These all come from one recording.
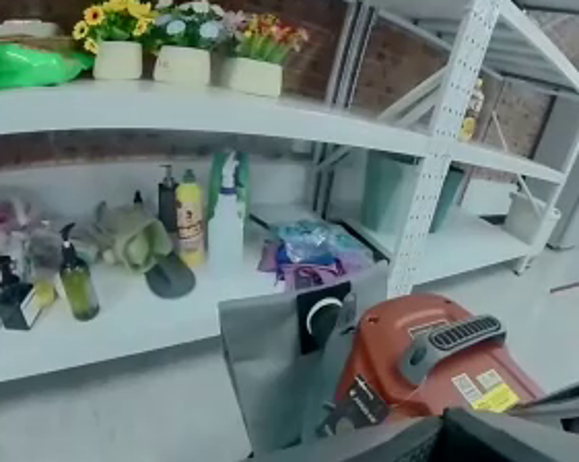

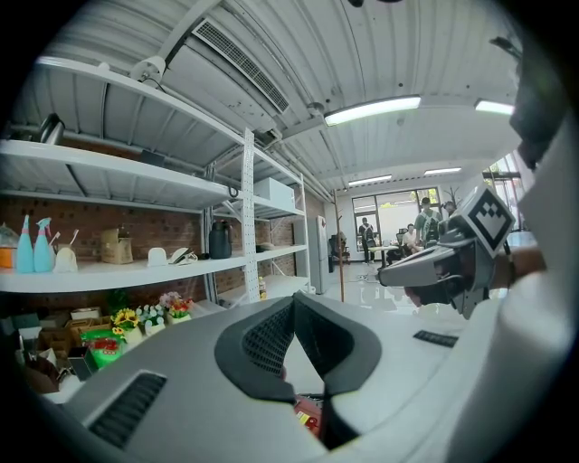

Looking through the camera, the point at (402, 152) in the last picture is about 244 cm away.
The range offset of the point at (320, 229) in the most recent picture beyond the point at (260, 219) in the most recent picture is 69 cm.
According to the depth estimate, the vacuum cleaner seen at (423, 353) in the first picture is 25 cm from the camera.
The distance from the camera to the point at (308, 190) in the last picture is 387 cm.
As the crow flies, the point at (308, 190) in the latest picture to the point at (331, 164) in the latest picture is 96 cm.
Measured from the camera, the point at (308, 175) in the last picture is 283 cm away.
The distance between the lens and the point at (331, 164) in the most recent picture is 323 cm.
